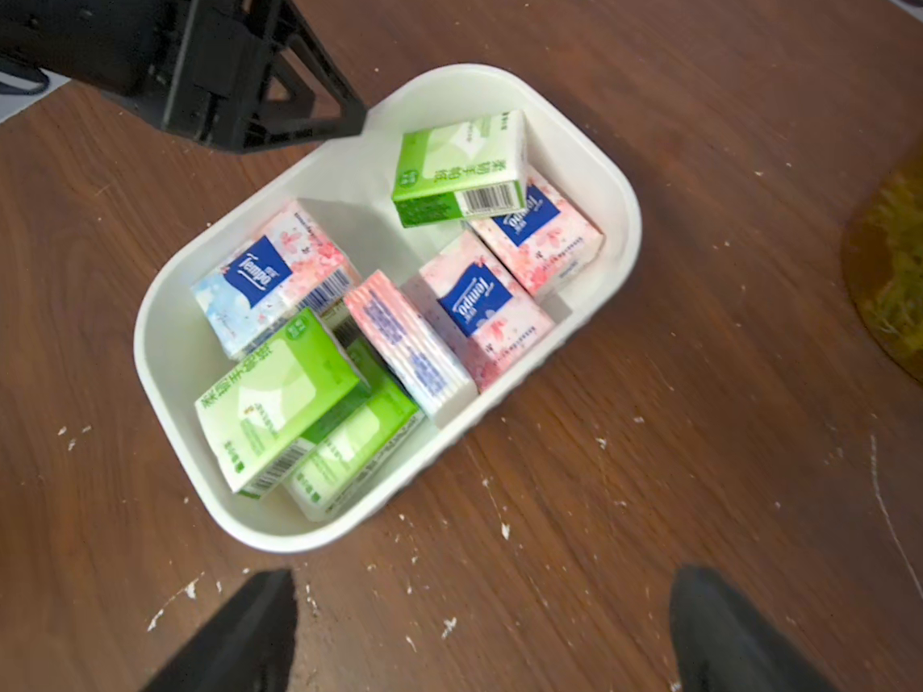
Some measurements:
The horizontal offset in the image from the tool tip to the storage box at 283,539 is 8.0 centimetres left.
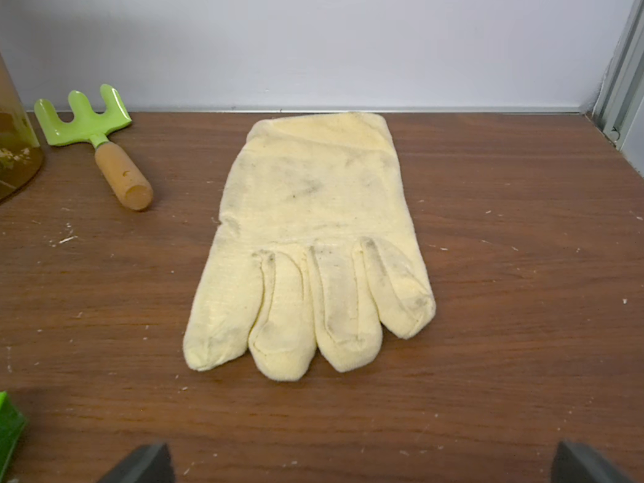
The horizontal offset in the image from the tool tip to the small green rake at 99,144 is 22.8 centimetres left.
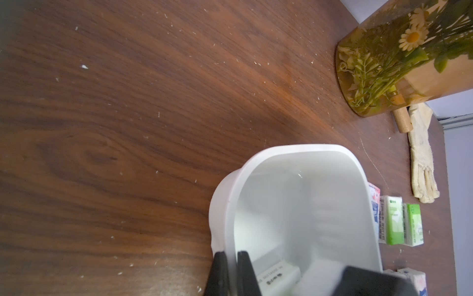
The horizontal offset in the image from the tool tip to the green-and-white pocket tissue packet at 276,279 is 4.1 centimetres right.
